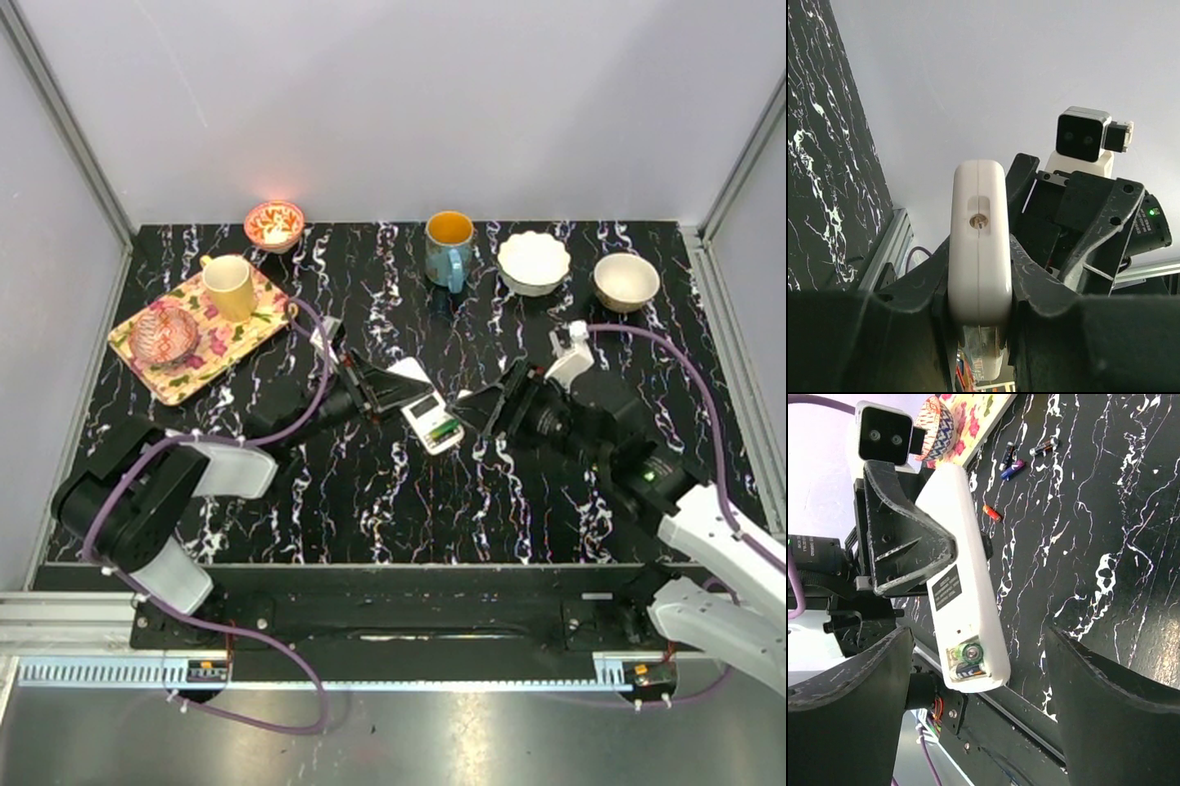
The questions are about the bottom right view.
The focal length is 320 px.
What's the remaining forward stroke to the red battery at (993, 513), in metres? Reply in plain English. In the pointing direction, the distance still to close between the jaws and the red battery at (993, 513) is 0.335 metres.
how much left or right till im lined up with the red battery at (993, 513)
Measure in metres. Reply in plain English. To be in line with the red battery at (993, 513), the fingertips should slide 0.018 metres right.
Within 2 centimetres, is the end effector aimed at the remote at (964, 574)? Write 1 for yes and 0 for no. 1
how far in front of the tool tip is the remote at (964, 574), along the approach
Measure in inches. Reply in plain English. The forward distance from the fingertips along the approach axis to the remote at (964, 574) is 1.5 inches.
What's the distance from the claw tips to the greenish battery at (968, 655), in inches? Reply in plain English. Measured at the fingertips, my distance to the greenish battery at (968, 655) is 1.0 inches.
